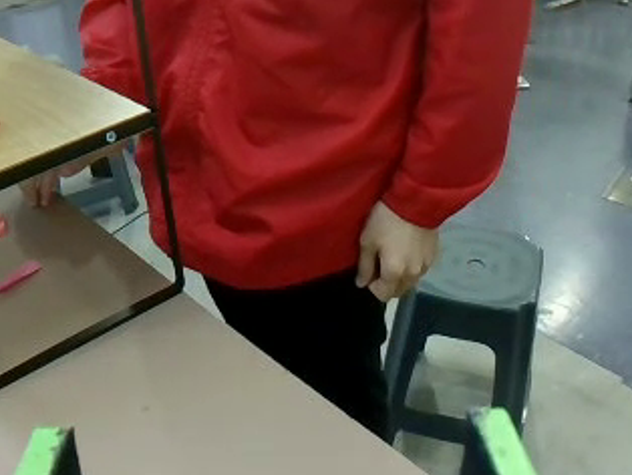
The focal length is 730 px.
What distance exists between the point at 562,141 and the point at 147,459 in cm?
252.2

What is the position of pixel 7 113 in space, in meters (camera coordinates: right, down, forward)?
(-0.231, -0.094, 0.505)

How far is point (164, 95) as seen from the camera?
0.640 m

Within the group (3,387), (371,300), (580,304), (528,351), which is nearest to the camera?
(3,387)

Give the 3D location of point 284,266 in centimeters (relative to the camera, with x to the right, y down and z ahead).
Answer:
(-2.8, 2.7, 66.4)

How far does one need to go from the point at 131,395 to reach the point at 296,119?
25.5 cm

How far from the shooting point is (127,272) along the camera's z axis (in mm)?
618

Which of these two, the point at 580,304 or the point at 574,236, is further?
the point at 574,236

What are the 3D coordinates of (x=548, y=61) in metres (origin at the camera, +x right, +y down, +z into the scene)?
(1.158, -0.857, 3.385)

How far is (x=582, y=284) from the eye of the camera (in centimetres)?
194.0

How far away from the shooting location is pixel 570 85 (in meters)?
3.137

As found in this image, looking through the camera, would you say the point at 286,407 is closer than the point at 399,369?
Yes

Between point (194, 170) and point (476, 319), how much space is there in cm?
78.0

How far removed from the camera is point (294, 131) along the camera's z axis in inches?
23.31

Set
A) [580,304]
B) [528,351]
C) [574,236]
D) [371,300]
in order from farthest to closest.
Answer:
[574,236] → [580,304] → [528,351] → [371,300]

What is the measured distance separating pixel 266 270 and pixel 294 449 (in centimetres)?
24.2

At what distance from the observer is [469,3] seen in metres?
0.504

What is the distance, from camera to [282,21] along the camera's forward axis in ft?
1.776

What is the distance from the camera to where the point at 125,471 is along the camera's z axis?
1.422ft

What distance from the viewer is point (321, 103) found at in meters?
0.577

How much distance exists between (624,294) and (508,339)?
2.604 feet

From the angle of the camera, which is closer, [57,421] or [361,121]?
[57,421]

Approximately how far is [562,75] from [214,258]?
294.8 cm
